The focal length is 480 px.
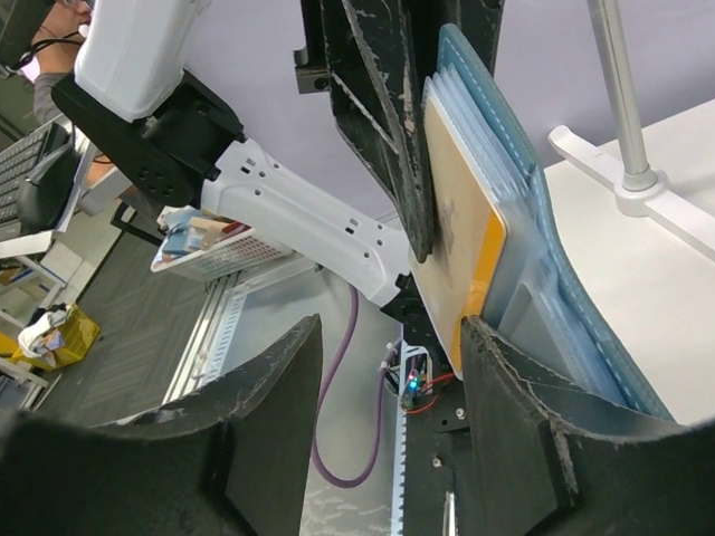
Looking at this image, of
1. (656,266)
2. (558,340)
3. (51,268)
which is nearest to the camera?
(558,340)

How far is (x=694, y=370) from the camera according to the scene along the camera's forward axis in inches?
15.30

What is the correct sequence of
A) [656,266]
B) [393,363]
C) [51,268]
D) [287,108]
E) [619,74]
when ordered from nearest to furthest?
[619,74], [656,266], [393,363], [287,108], [51,268]

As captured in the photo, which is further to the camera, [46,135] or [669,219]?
[46,135]

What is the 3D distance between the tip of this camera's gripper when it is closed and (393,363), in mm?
455

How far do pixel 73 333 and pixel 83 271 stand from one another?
4.089 feet

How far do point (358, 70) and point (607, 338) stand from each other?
127mm

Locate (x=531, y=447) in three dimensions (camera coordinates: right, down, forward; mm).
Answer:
(26, 27, 69)

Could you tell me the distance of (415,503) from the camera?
0.457 metres

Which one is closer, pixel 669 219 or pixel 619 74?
pixel 619 74

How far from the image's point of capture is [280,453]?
94 millimetres

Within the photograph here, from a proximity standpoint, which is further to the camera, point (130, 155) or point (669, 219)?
point (669, 219)

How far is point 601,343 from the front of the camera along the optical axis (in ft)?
0.336

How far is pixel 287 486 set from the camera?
0.100 m

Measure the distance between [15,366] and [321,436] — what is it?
351.5cm

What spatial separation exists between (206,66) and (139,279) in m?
3.309

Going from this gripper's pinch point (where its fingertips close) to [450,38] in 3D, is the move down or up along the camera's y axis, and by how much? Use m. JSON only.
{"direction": "up", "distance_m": 0.081}

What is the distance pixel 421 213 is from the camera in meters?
0.153

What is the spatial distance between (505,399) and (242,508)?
1.88 inches

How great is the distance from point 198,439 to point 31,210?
570mm

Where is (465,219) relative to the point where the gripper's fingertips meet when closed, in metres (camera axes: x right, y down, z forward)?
(0.019, -0.031, -0.016)

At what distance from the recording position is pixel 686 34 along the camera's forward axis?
0.560 m

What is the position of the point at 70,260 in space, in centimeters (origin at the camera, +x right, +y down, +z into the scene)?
(-241.0, -6.0, 427.0)

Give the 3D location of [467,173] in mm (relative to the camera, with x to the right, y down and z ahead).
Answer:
(29, -25, 126)

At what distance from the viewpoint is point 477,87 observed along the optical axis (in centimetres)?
12.9

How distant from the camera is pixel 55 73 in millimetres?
648

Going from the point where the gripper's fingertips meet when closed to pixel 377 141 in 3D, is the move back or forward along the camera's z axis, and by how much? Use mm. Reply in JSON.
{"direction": "forward", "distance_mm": 37}
